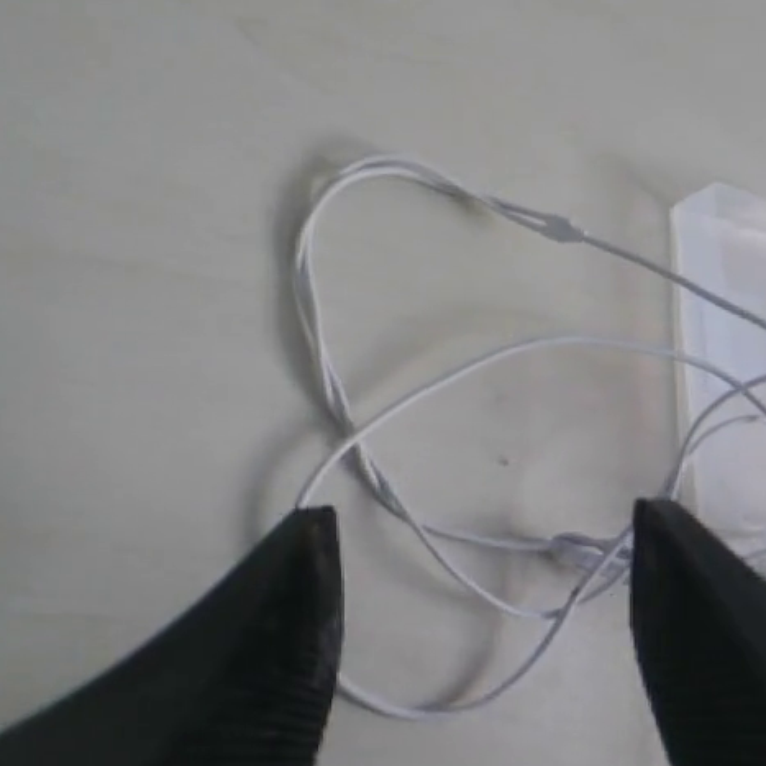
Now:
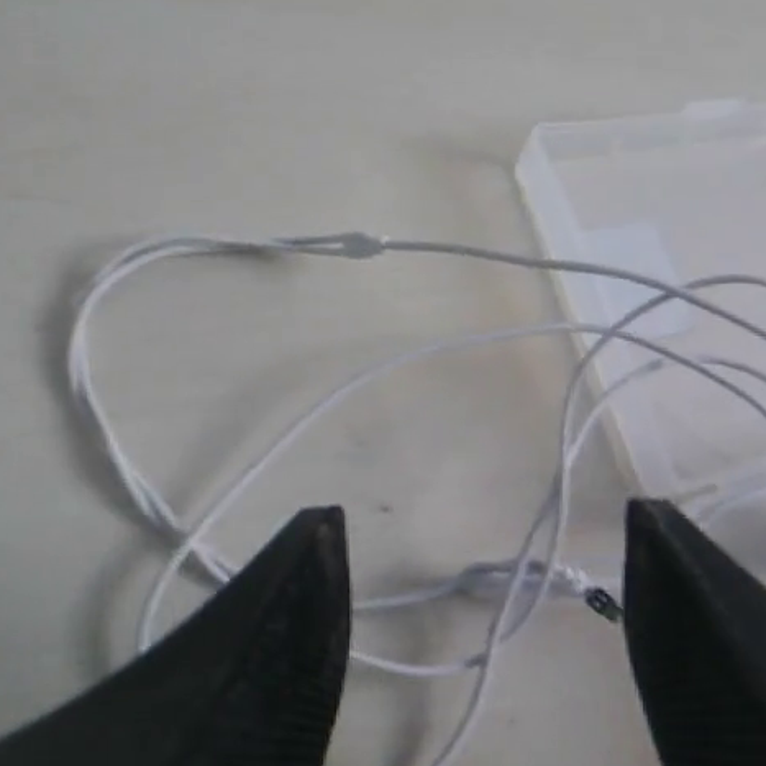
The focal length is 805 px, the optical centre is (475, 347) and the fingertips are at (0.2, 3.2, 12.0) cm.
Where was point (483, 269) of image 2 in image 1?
[628, 285]
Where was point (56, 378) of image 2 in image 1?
[284, 250]
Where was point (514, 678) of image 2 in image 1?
[583, 638]
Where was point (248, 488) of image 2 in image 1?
[409, 406]
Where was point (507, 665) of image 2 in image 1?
[578, 625]
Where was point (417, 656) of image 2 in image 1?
[502, 596]
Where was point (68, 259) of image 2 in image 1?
[313, 145]
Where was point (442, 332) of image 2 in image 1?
[585, 327]
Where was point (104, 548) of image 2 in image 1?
[281, 415]
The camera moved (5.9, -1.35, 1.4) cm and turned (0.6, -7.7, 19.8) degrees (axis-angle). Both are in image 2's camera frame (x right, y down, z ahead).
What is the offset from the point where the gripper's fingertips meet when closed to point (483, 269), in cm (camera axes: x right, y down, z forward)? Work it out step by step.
In image 1: (628, 285)
Lens distortion: small
Corrected for the turn = (628, 285) rotated by (-0.6, 7.7, -19.8) degrees = (711, 223)
Shift in x = 711 - 483 = 228 px
Pixels from centre = 711 - 475 = 236 px
Depth = (focal length * move right - pixels from centre * move ahead) / shift = (805 * 5.9 - 236 * 1.4) / 228 = (4749.5 - 330.4) / 228 = 4419.1 / 228 = 19.4 cm
Right of the camera = (x - centre x) * depth / focal length = (483 - 475) * 19.4 / 805 = 0.2 cm
Down from the camera = (y - centre y) * depth / focal length = (269 - 347) * 19.4 / 805 = -1.9 cm
Offset = (right, down, depth) - fingertips = (0.2, -1.9, 19.4) - (0.2, 3.2, 12.0) = (0.0, -5.1, 7.4) cm
Between the fingers? no
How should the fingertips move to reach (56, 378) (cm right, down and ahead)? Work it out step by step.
In image 1: (284, 250)
Lens distortion: small
Corrected for the turn = (284, 250) rotated by (-0.6, 7.7, -19.8) degrees = (374, 311)
Shift in x = 374 - 56 = 318 px
Pixels from centre = 374 - 475 = -101 px
Depth = (focal length * move right - pixels from centre * move ahead) / shift = (805 * 5.9 - (-101) * 1.4) / 318 = (4749.5 - (-141.4)) / 318 = 4890.9 / 318 = 15.4 cm
Right of the camera = (x - centre x) * depth / focal length = (56 - 475) * 15.4 / 805 = -8.0 cm
Down from the camera = (y - centre y) * depth / focal length = (378 - 347) * 15.4 / 805 = 0.6 cm
Offset = (right, down, depth) - fingertips = (-8.0, 0.6, 15.4) - (0.2, 3.2, 12.0) = (-8.2, -2.6, 3.4) cm
Between the fingers? no
